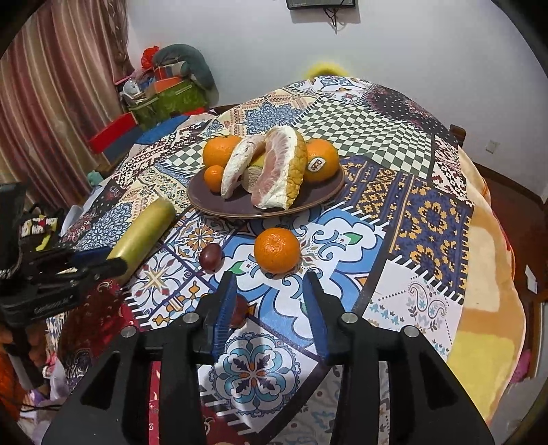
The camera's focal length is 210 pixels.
Prompt: Within the camera frame, is the loose orange located at (276, 251) situated up or down from the small tangerine?
Response: Down

Prompt: is the loose orange located at (276, 251) closer to the camera than the dark plate located at (236, 205) or farther? one word please
Response: Closer

Prompt: So the gripper opens to 0.6 inches. Is the loose orange located at (276, 251) too wide for it?
Response: Yes

